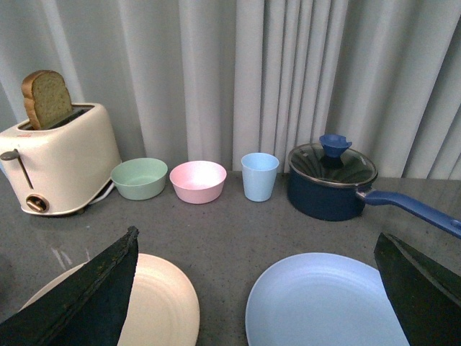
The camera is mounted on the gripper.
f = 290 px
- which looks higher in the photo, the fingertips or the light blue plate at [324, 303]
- The fingertips.
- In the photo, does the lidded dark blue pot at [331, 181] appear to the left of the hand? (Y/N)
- N.
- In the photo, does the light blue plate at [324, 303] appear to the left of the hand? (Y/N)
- N.
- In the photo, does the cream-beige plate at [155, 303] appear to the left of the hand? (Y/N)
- Y.
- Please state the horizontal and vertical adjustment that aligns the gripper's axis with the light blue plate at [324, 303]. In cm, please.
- Right 12 centimetres; down 27 centimetres.
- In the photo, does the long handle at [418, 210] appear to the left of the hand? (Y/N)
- N.
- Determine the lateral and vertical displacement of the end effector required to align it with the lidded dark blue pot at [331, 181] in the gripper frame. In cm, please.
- Right 17 centimetres; down 19 centimetres.
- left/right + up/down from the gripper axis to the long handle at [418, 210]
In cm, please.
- Right 27 centimetres; down 19 centimetres.
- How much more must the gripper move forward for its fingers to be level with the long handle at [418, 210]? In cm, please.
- Approx. 27 centimetres.
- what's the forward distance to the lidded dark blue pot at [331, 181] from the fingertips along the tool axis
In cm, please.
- Approx. 35 centimetres.
